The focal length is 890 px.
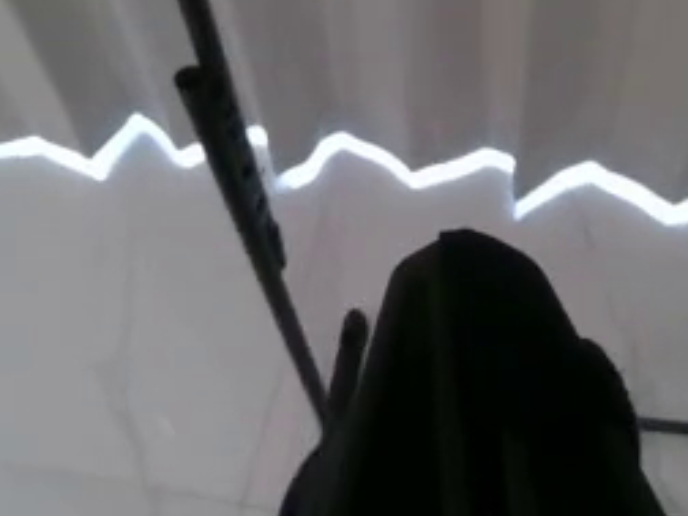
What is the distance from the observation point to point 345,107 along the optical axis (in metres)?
1.458

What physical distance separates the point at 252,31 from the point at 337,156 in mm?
288

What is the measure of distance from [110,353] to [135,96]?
0.439 metres

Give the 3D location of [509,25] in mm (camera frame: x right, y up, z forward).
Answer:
(227, 314, 1211)

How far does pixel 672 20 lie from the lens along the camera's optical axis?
115.4cm

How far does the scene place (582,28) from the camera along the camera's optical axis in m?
1.206

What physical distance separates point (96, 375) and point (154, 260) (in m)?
0.207

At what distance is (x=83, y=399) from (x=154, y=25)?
1.874ft

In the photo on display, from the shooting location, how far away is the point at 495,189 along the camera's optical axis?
1452mm

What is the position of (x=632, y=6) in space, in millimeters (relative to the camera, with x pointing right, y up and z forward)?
(383, 332, 1171)

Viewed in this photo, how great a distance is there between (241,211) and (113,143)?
870 millimetres

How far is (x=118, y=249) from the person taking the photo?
146.8 centimetres

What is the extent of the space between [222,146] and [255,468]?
2.269ft

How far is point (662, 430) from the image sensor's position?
1.225 m

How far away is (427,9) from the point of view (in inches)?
48.00

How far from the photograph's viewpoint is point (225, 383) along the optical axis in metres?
1.339

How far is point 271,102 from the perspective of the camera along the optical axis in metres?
1.417

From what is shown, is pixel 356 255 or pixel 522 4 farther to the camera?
pixel 356 255

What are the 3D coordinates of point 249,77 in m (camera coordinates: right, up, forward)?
(-0.140, 0.273, 1.375)
